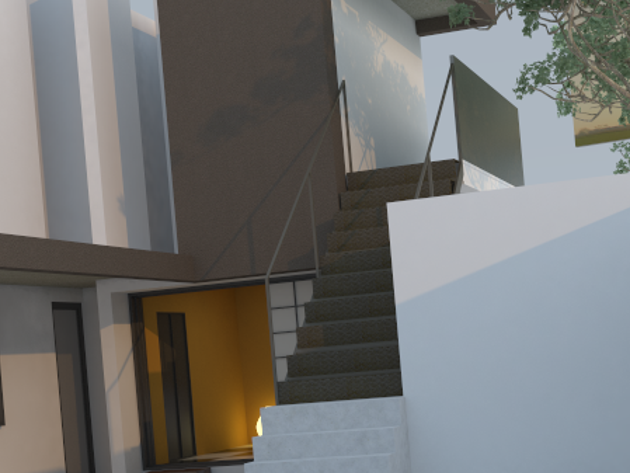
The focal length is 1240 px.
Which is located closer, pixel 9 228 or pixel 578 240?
pixel 578 240

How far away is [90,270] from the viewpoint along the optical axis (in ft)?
35.3

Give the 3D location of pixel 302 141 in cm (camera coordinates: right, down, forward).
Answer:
(-11, -92, 1229)

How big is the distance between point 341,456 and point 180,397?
5601 mm

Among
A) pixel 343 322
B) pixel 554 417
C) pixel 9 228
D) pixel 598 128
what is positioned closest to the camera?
pixel 554 417

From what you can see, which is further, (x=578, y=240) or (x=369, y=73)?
(x=369, y=73)

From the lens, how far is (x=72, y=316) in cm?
1417

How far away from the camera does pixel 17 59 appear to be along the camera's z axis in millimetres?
13752

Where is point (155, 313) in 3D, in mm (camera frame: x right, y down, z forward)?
(-1799, 880, 14148)

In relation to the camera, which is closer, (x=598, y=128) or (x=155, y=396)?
(x=155, y=396)

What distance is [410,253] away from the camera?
960cm

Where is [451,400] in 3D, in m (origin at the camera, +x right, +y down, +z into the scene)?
(1.04, 1.26, 9.41)

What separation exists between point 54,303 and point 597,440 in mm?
6957

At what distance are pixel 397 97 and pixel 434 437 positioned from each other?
19.6 ft

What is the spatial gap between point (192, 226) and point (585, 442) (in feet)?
16.8

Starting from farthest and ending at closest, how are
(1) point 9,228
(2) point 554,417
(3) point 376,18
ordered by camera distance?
(3) point 376,18 → (1) point 9,228 → (2) point 554,417

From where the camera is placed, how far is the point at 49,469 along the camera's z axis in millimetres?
13260

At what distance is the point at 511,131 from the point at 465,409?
605 cm

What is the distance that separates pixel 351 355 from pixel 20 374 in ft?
14.5

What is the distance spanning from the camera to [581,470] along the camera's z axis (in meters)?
9.01

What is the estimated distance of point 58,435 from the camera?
1350 cm

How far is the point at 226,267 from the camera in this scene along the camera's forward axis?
1250cm

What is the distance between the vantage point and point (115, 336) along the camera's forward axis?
13.3 m
